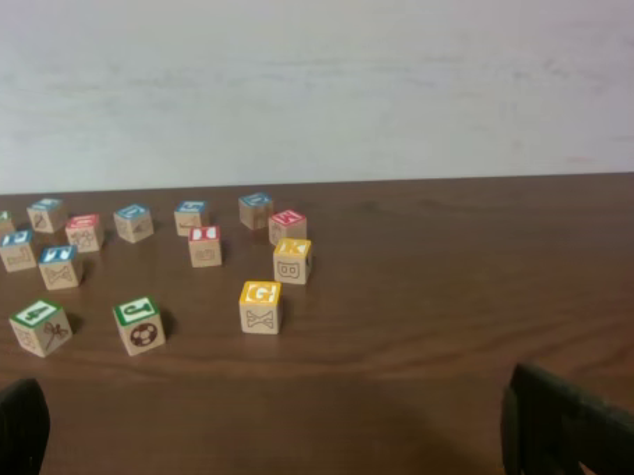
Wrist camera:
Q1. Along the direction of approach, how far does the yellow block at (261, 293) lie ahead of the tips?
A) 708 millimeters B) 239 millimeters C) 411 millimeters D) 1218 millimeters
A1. B

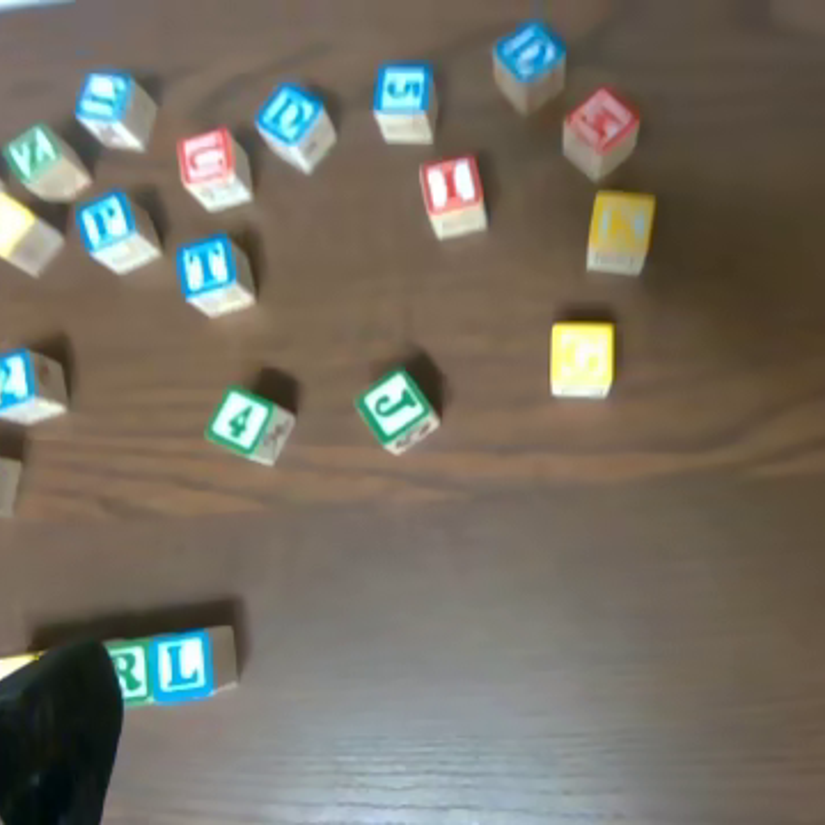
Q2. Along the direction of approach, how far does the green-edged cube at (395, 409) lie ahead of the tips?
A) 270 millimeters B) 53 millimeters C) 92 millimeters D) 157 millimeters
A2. A

